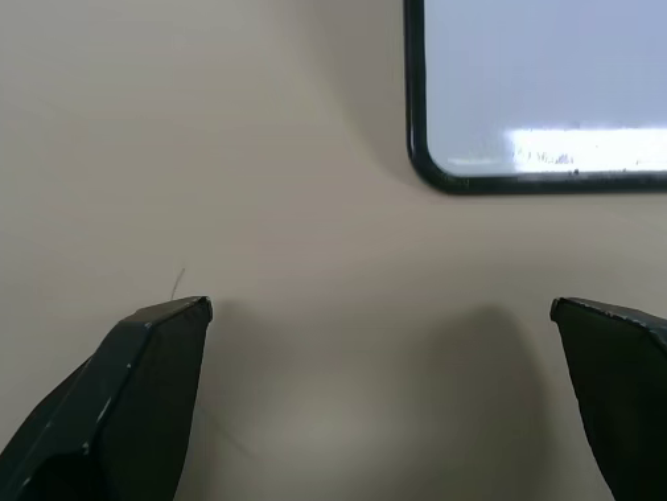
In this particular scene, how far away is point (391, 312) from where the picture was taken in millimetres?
109

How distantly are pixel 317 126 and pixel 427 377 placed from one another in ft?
0.197

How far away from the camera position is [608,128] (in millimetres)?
111

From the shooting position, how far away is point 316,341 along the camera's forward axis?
0.353ft

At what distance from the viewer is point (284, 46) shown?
0.121 m

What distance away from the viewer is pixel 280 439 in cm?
10.3

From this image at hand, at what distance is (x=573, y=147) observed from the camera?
0.111m

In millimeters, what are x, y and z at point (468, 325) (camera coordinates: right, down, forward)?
(28, 16, 107)

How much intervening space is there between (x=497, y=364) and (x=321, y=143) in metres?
0.061

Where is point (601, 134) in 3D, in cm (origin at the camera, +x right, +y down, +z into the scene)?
(5.8, -2.5, 11.1)

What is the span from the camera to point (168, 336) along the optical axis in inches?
3.08

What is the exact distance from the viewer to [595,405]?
0.277 feet

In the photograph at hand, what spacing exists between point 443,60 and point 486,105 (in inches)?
0.52

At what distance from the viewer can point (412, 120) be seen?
0.113 meters

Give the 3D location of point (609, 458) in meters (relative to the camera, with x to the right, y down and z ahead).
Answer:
(0.044, 0.033, 0.080)

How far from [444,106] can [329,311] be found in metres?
0.050

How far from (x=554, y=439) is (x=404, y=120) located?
7.3 centimetres
